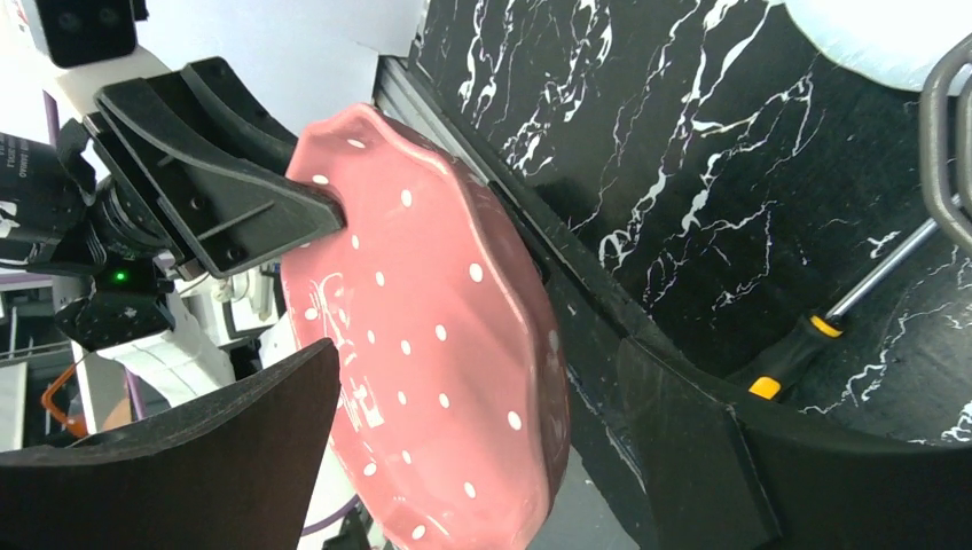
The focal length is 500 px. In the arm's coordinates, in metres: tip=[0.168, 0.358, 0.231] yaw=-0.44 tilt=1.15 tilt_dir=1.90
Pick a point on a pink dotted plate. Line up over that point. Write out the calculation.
Pink dotted plate: at (416, 287)
Going straight down, the gripper lands at: (497, 340)
Error right in the picture: about -0.050 m
Error up in the picture: about 0.011 m
Picture right, in the arm's axes = (cos(yaw), sin(yaw)) = (cos(-0.44), sin(-0.44)) = (0.905, -0.426)
Picture up, in the arm's axes = (-sin(yaw), cos(yaw)) = (0.426, 0.905)
Move = error right * picture right + error up * picture up = -0.050 * (0.905, -0.426) + 0.011 * (0.426, 0.905) = (-0.041, 0.031) m
Target = tip + move = (0.168, 0.358) + (-0.041, 0.031) = (0.127, 0.389) m
Length of the move = sqrt((-0.041)^2 + 0.031^2) = 0.051 m
Already lined up (within 0.02 m)? 0.051 >= 0.02, so no
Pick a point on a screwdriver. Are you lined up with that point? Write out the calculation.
Screwdriver: at (777, 367)
Going straight down, the gripper lands at: (497, 340)
Error right in the picture: about -0.006 m (as if seen from straight overhead; perspective puts the point's pixel right of the landing spot)
Error up in the picture: about -0.046 m
Picture right, in the arm's axes = (cos(yaw), sin(yaw)) = (cos(-0.44), sin(-0.44)) = (0.905, -0.426)
Picture up, in the arm's axes = (-sin(yaw), cos(yaw)) = (0.426, 0.905)
Move = error right * picture right + error up * picture up = -0.006 * (0.905, -0.426) + (-0.046) * (0.426, 0.905) = (-0.025, -0.039) m
Target = tip + move = (0.168, 0.358) + (-0.025, -0.039) = (0.143, 0.319) m
Length of the move = sqrt((-0.025)^2 + (-0.039)^2) = 0.046 m
Lined up (within 0.02 m)? 0.046 >= 0.02, so no
